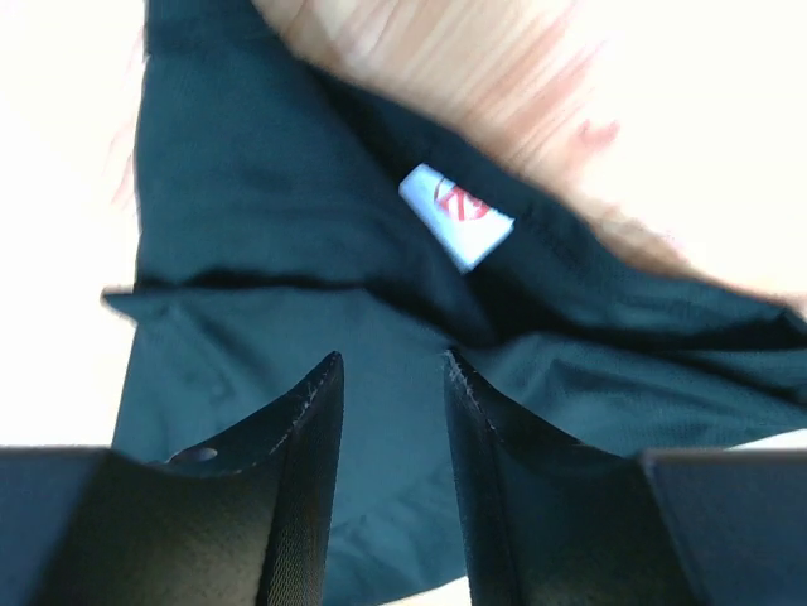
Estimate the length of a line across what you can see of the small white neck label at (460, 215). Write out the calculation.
Actual size ≈ 3.1 cm
Edge pixels: (417, 168), (491, 249)
Apparent size = √((491 − 417)² + (249 − 168)²) = 110 px
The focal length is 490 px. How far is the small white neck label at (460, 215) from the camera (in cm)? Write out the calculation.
Depth = focal length × actual size ÷ apparent size = 490 × 3.1 ÷ 110 = 13.8 cm
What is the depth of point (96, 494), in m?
0.034
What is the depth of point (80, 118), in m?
0.139
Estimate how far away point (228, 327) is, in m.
0.175
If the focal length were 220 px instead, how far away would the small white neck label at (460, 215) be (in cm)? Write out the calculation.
Depth = focal length × actual size ÷ apparent size = 220 × 3.1 ÷ 110 = 6.2 cm
